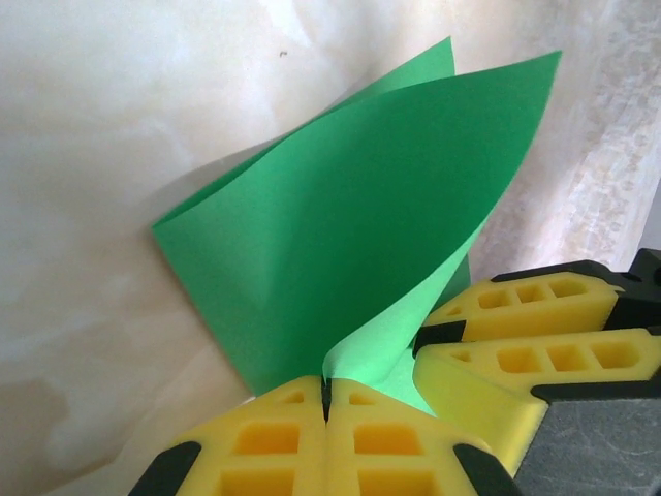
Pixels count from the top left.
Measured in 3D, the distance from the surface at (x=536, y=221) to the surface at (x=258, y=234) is 17.2 cm.
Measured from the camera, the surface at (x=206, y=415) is 8.9 cm away.
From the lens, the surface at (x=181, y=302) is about 7.7 cm away.
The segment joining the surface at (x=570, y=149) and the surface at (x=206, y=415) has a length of 21.1 cm.
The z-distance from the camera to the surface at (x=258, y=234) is 7.7 cm.
